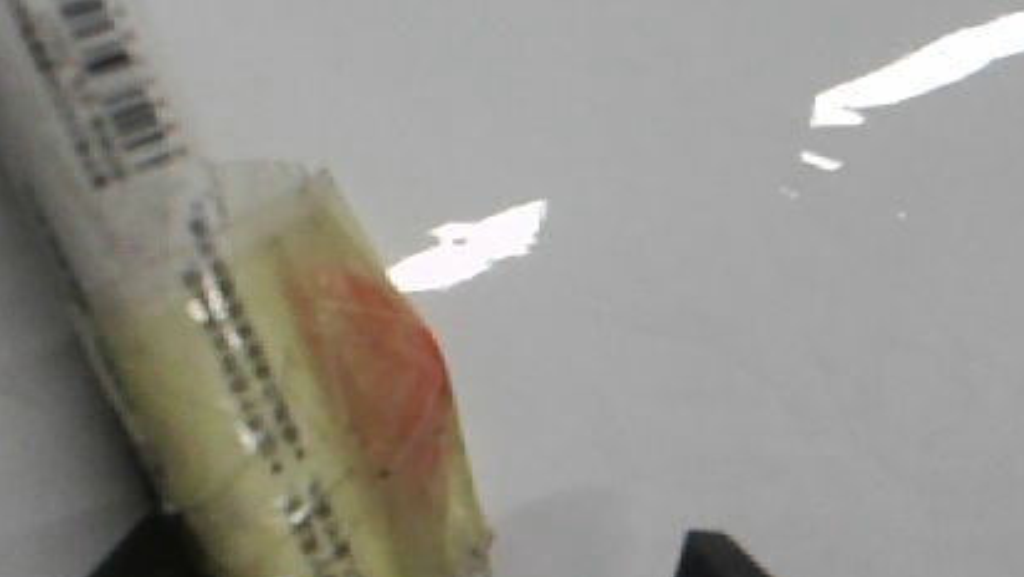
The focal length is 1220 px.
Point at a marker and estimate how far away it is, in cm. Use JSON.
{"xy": [274, 379], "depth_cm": 9.8}
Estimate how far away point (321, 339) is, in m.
0.102
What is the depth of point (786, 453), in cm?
13.8
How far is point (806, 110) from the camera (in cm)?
13.8
